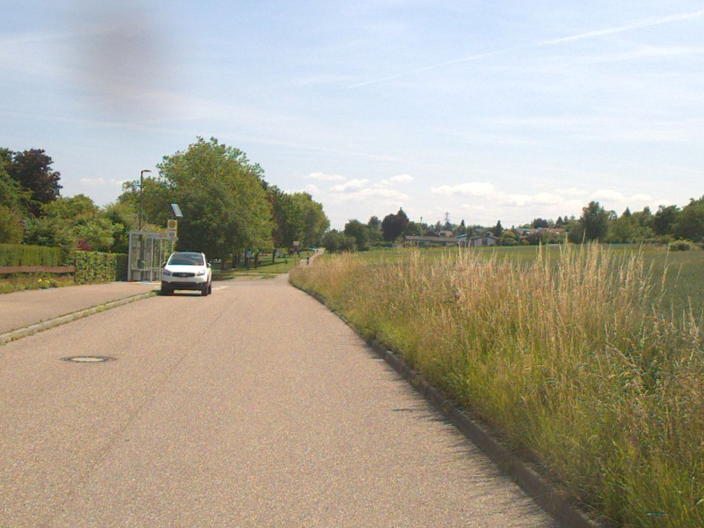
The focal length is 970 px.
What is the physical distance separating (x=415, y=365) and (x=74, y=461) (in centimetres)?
600

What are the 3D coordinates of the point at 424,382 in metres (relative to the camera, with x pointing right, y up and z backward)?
(0.82, -1.28, -11.17)

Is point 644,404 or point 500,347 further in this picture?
point 500,347

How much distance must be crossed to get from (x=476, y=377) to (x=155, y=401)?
3.36m

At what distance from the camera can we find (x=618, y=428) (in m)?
5.56

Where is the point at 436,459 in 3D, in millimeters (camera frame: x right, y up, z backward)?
(638, -1414, -7453)

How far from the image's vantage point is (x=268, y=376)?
39.8ft

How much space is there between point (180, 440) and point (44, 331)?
425 inches

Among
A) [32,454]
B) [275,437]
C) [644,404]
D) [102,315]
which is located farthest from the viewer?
[102,315]

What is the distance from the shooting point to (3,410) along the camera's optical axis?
9159 millimetres

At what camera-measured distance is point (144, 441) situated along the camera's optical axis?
790cm

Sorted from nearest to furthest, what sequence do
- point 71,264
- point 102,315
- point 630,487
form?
point 630,487 < point 102,315 < point 71,264

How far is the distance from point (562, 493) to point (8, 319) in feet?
50.1

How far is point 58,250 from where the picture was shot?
118 feet

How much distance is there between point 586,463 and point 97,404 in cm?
555

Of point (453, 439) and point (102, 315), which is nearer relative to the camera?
point (453, 439)

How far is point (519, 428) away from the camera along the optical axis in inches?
289

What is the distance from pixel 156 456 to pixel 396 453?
1.86 metres

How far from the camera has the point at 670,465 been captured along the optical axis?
476 centimetres

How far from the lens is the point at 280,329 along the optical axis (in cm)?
1983

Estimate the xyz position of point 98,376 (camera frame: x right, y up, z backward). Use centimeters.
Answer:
(-315, -134, -1194)

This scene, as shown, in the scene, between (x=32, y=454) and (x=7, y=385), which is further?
(x=7, y=385)

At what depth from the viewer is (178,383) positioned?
451 inches
